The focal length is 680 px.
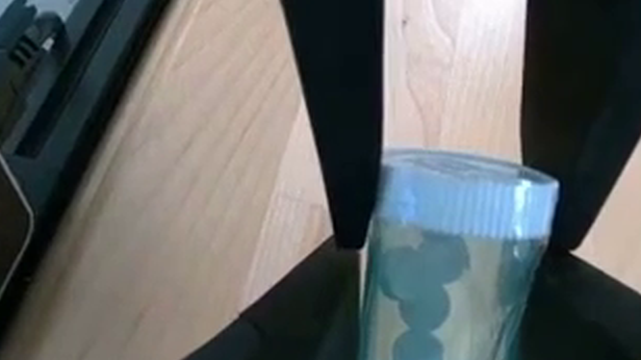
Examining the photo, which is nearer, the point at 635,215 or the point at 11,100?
the point at 11,100

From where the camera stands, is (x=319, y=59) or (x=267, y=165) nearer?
(x=319, y=59)

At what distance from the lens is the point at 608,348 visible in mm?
71

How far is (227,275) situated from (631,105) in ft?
0.428

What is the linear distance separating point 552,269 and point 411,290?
0.066ft

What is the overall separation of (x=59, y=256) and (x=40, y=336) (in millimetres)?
21

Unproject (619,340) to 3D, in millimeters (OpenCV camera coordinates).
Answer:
(31, 17, 70)

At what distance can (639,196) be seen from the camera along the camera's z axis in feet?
0.748

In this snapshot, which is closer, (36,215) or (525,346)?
(525,346)

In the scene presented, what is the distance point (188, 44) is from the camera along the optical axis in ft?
0.735

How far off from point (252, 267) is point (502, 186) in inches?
4.66

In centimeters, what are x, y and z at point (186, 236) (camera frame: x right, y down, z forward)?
(-3.7, 1.6, 19.2)

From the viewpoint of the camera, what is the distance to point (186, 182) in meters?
0.200

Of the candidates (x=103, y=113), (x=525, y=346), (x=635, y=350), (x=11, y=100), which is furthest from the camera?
(x=103, y=113)

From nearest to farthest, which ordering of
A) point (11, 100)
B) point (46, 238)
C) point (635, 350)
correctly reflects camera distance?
point (635, 350)
point (11, 100)
point (46, 238)

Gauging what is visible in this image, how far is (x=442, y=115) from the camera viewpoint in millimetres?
228

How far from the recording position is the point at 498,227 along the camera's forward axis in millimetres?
83

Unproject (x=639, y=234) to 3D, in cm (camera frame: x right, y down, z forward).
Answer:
(10.7, 1.8, 22.0)

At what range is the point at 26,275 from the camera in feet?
0.589

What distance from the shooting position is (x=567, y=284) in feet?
0.279

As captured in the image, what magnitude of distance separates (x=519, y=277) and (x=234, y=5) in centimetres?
17.6

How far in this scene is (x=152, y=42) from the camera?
222 mm

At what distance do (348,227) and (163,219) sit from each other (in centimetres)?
11.5
